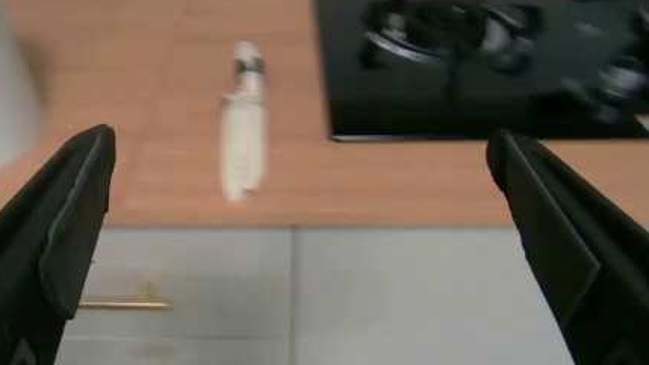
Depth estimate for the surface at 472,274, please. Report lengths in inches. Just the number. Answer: 22.6
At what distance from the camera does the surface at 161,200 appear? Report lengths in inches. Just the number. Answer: 17.0
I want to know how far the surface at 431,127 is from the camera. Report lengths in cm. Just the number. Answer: 53.7
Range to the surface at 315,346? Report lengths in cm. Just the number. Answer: 68.4
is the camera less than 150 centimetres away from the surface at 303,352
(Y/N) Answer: Y
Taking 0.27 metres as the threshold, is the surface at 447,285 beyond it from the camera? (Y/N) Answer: Y
